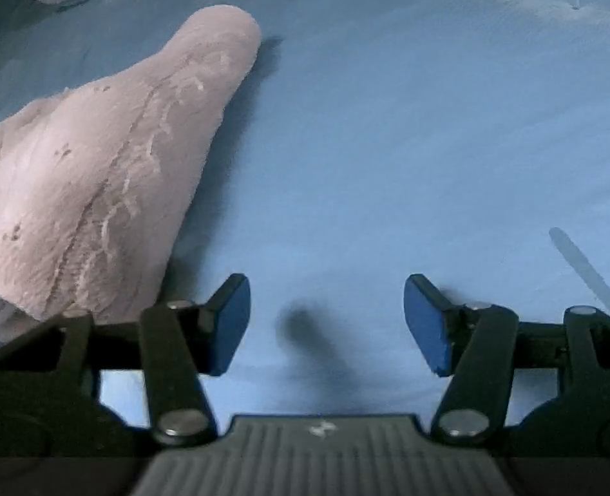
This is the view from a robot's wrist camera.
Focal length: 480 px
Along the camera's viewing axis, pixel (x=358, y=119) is 241 mm out.
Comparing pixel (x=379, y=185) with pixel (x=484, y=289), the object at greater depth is pixel (x=379, y=185).
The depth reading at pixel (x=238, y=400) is 178 mm.
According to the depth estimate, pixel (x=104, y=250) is 182 mm from the camera.
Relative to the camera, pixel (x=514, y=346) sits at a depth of 82 mm.
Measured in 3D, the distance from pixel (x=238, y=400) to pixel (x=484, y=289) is 100 mm.
